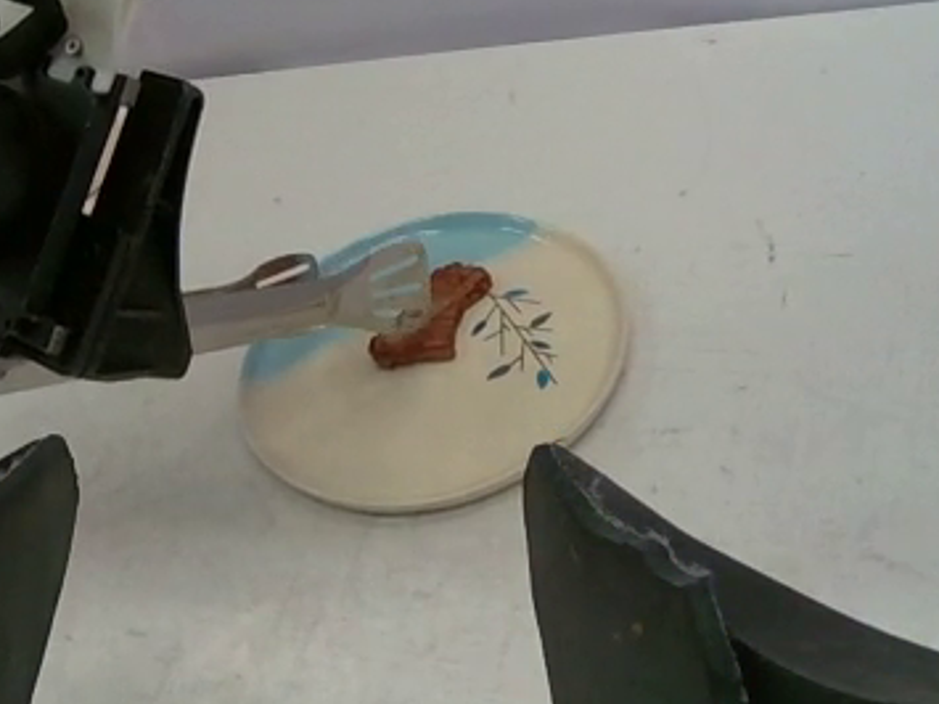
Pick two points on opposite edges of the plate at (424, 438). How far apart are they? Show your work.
Real size ≈ 20.8 cm
Edge pixels: (255, 453), (610, 276)
Size in the image = sqrt((610 - 255)^2 + (453 - 276)^2) = 397 px
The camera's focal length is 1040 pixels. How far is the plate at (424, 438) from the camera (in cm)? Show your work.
Distance from the camera = focal length * real size / size in the image = 1040 * 20.8 / 397 = 54.5 cm
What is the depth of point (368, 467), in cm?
50.7
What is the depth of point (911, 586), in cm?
39.2
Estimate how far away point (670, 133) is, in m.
0.631
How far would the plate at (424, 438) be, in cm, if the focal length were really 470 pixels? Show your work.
Distance from the camera = focal length * real size / size in the image = 470 * 20.8 / 397 = 24.6 cm
